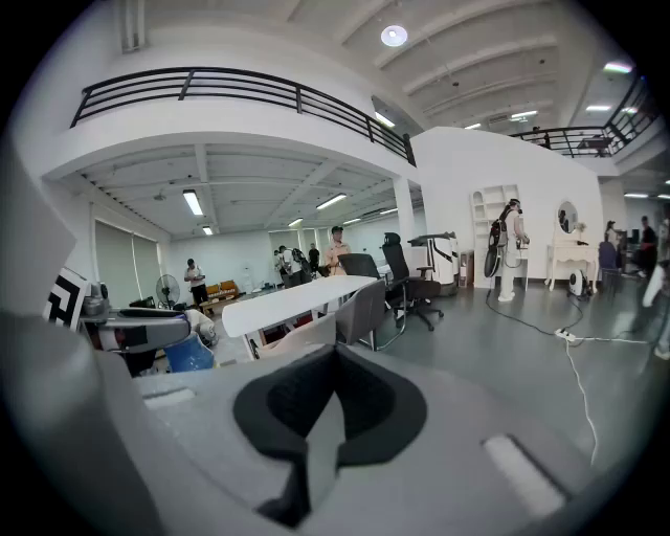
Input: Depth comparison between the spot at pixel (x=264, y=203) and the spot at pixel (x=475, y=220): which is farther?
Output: The spot at pixel (x=264, y=203).
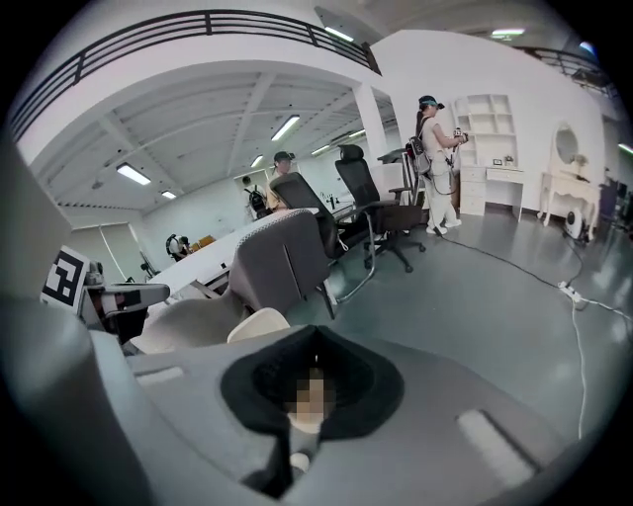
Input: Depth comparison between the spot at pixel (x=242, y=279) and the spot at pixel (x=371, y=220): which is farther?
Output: The spot at pixel (x=371, y=220).
